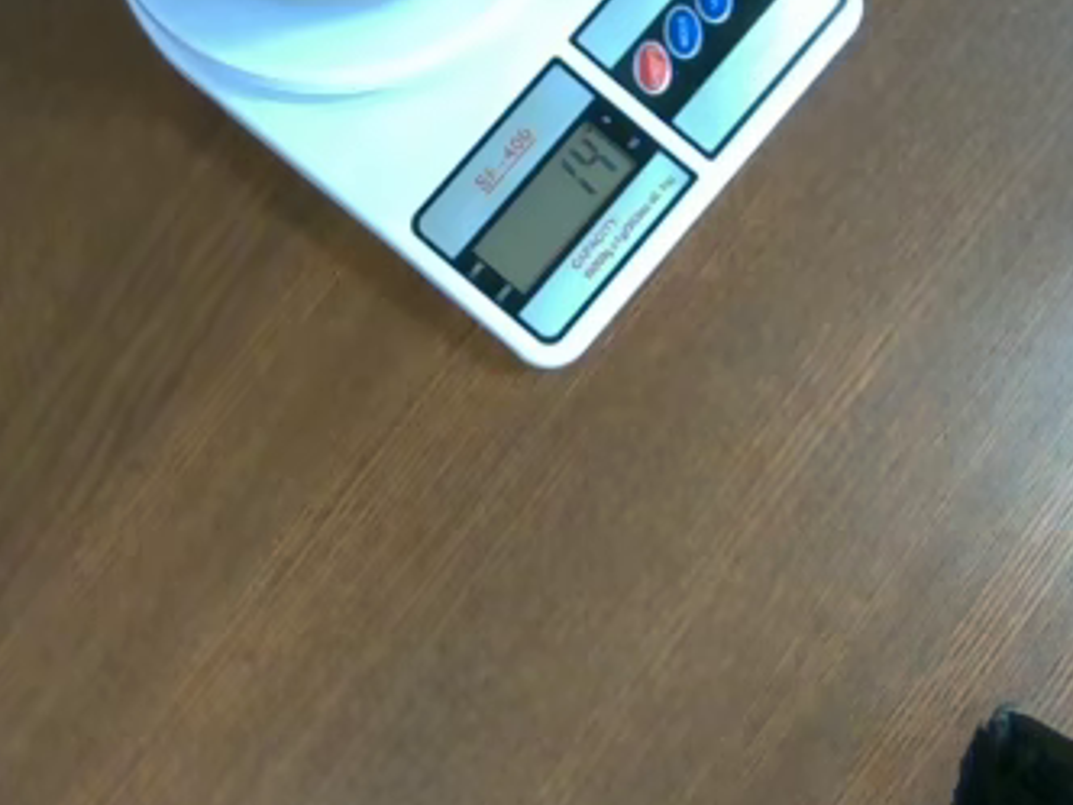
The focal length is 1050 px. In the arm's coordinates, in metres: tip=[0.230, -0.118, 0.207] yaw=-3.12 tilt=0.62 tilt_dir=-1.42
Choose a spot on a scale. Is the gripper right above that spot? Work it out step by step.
Scale: at (518, 98)
Where the gripper would land: (546, 625)
Gap right in the image ≈ -0.009 m
Gap up in the image ≈ 0.154 m
Image right, in the arm's axes = (cos(yaw), sin(yaw)) = (cos(-3.12), sin(-3.12)) = (-1.000, -0.022)
Image up, in the arm's axes = (-sin(yaw), cos(yaw)) = (0.022, -1.000)
Move = gap right × image right + gap up × image up = -0.009 × (-1.000, -0.022) + 0.154 × (0.022, -1.000) = (0.012, -0.154) m
Target = tip + move = (0.230, -0.118) + (0.012, -0.154) = (0.242, -0.272) m
Length of the move = √(0.012² + (-0.154)²) = 0.154 m
Lined up (within 0.02 m)? 0.154 ≥ 0.02, so no
